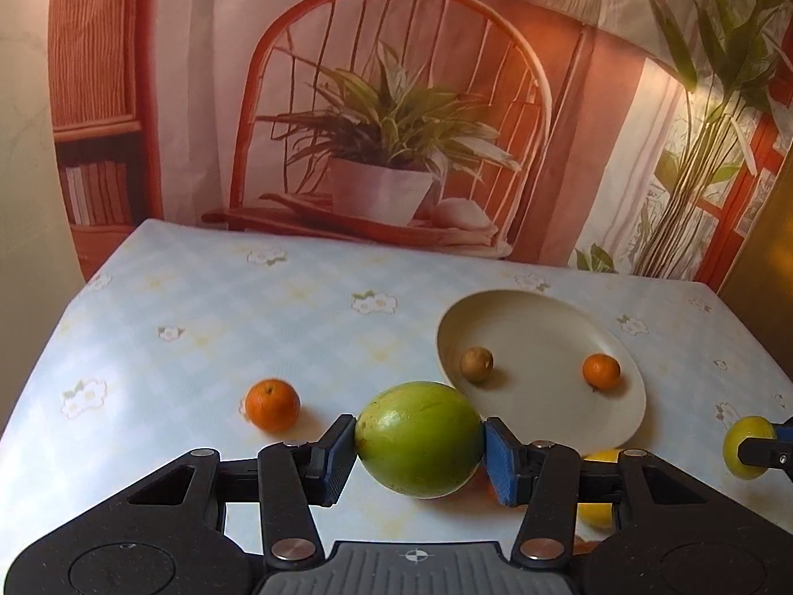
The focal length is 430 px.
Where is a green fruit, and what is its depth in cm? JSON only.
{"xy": [419, 438], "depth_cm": 12.8}
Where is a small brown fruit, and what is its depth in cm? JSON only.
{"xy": [476, 364], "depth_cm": 33.0}
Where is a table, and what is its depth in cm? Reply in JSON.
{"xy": [227, 310], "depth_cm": 36.3}
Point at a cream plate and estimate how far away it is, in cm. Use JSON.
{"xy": [538, 316], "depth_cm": 42.0}
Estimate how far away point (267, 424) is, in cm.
26.4
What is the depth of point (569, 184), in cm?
57.4
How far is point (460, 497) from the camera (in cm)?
26.8
